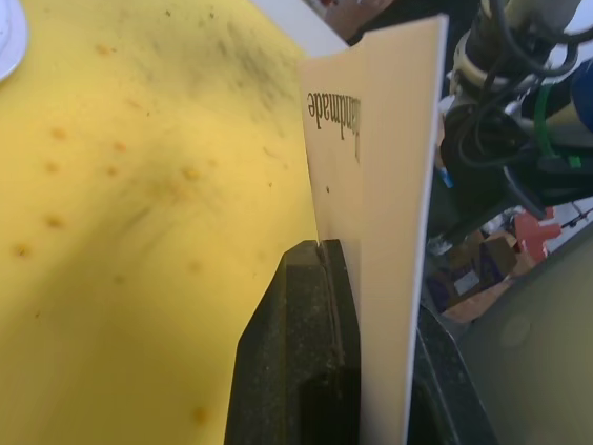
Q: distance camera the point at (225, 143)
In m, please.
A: 0.236 m.
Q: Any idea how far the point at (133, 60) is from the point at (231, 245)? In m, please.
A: 0.117 m.
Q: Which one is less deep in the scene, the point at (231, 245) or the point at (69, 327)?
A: The point at (69, 327).
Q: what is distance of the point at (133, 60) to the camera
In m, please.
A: 0.221 m.
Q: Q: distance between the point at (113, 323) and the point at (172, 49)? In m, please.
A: 0.185 m.
